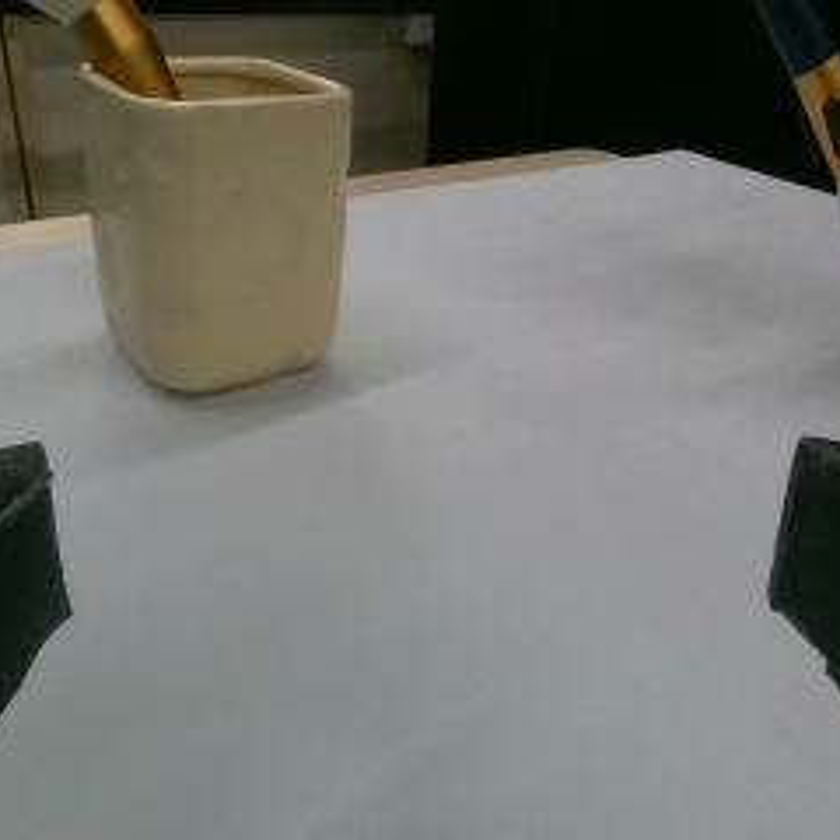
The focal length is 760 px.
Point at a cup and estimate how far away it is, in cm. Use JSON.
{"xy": [218, 166], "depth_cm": 24.3}
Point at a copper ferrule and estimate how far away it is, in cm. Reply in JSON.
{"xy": [831, 82], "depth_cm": 28.9}
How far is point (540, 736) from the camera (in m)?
0.180
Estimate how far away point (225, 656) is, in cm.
19.4
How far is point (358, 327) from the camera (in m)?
0.354
